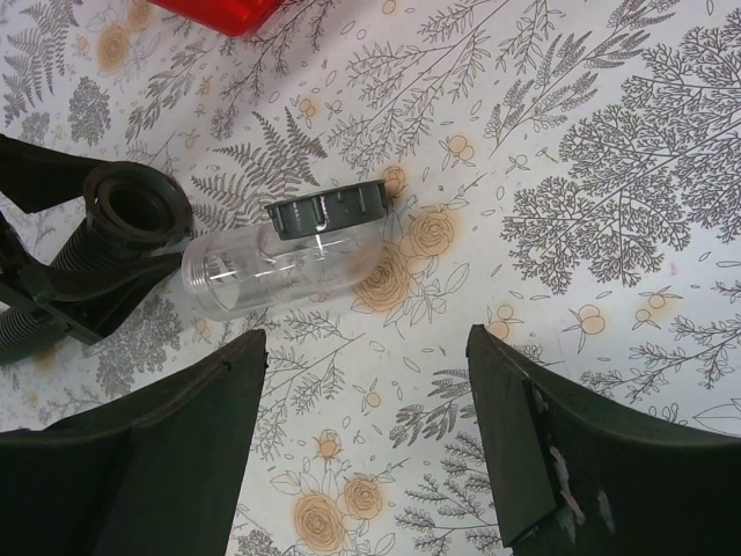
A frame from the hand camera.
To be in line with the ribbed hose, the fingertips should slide 29.1 cm to the left.
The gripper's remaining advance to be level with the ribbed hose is 12.8 cm.
